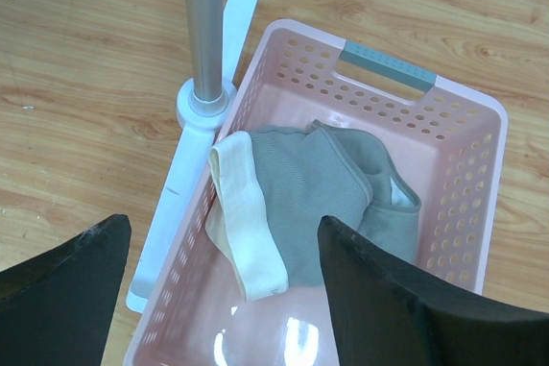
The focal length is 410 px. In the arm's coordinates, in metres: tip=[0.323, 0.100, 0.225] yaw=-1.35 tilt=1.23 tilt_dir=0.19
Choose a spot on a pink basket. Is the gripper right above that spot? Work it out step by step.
Pink basket: pixel (222, 349)
Going straight down, the gripper lands at: (207, 283)
Gap right in the image ≈ 0.013 m
Gap up in the image ≈ -0.051 m
Image right, in the arm's axes = (cos(yaw), sin(yaw)) = (cos(-1.35), sin(-1.35)) = (0.219, -0.976)
Image up, in the arm's axes = (-sin(yaw), cos(yaw)) = (0.976, 0.219)
Move = gap right × image right + gap up × image up = 0.013 × (0.219, -0.976) + (-0.051) × (0.976, 0.219) = (-0.047, -0.024) m
Target = tip + move = (0.323, 0.100) + (-0.047, -0.024) = (0.276, 0.076) m
Distance to move = √((-0.047)² + (-0.024)²) = 0.053 m
Lined up (within 0.02 m)? 0.053 ≥ 0.02, so no
